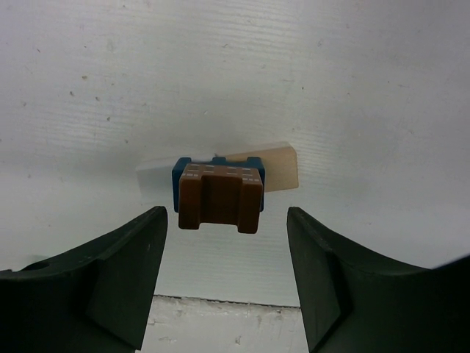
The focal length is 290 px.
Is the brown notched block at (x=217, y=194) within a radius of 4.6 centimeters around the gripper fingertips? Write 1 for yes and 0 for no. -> 1
